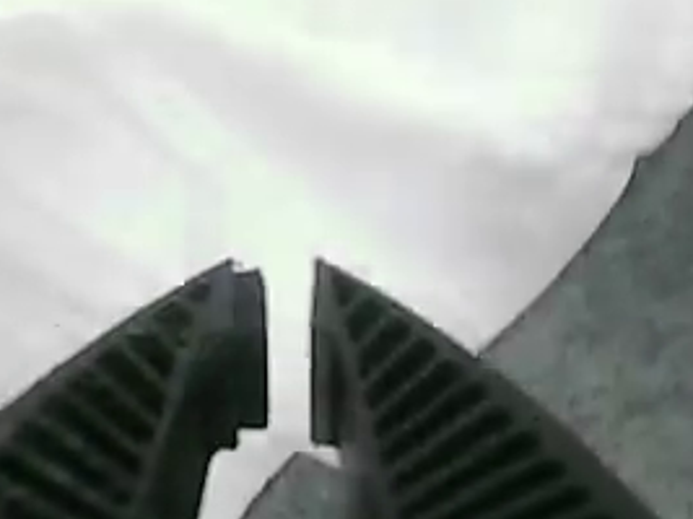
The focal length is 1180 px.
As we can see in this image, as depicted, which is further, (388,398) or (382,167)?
(382,167)

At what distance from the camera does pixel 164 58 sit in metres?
0.17

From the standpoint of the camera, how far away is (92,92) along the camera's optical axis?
17.1cm

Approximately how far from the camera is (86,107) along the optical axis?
0.17 metres

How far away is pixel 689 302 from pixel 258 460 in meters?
0.07

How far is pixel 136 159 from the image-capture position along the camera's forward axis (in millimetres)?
175

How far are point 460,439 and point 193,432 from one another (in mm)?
26

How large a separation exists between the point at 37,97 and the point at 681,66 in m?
0.09

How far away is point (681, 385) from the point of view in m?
0.19

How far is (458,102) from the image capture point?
0.17 m

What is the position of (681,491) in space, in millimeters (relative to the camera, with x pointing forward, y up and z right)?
(199, -38, 55)

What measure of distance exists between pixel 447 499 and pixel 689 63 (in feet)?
0.31

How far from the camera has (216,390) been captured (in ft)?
0.39

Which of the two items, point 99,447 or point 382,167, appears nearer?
point 99,447

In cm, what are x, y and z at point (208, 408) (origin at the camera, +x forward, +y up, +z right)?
(11.7, -1.4, -1.3)

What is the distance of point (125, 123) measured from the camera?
0.566ft

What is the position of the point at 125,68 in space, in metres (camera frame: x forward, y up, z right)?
(0.169, 0.028, -0.032)

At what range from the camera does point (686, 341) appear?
18.7 centimetres

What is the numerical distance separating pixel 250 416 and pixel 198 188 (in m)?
0.06
